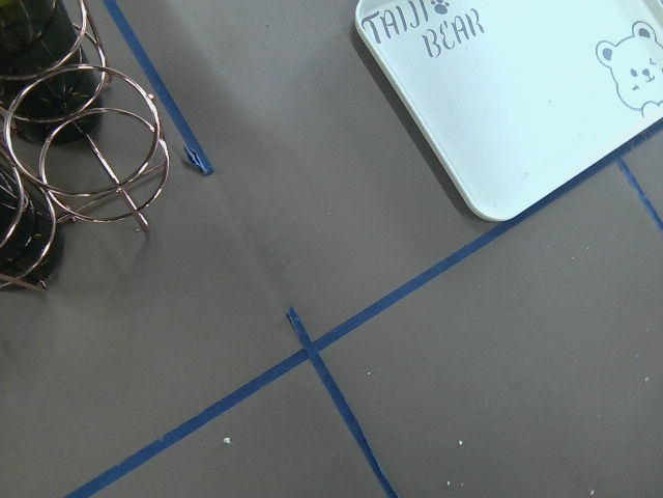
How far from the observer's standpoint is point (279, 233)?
0.426 m

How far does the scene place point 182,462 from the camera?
0.371 meters

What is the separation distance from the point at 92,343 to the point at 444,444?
304mm

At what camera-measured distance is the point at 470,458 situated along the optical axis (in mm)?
423

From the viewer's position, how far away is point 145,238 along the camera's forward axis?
15.70 inches

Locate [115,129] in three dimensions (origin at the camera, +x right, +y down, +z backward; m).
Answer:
(-0.184, -0.104, -0.410)

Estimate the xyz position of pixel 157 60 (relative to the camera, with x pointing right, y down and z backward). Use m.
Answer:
(-0.156, -0.172, -0.433)

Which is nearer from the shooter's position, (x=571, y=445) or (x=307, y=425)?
(x=307, y=425)

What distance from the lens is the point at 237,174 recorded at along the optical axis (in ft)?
1.404

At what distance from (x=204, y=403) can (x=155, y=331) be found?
69 millimetres

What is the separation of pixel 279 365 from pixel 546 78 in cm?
42.1

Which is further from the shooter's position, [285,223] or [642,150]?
[642,150]

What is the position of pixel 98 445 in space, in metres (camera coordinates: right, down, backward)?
(-0.175, 0.145, -0.360)

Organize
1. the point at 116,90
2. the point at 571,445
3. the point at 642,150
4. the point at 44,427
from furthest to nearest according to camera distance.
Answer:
the point at 642,150 > the point at 571,445 > the point at 116,90 > the point at 44,427

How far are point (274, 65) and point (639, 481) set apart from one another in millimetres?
529

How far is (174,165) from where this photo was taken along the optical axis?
1.368 feet

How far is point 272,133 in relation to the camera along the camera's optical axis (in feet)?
1.456

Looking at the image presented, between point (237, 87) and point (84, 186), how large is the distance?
0.524ft

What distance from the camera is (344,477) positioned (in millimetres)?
395

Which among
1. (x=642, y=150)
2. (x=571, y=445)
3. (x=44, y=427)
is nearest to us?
(x=44, y=427)

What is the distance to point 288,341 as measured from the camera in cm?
40.8

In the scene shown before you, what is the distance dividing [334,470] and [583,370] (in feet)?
0.858

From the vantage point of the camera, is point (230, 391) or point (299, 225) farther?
point (299, 225)
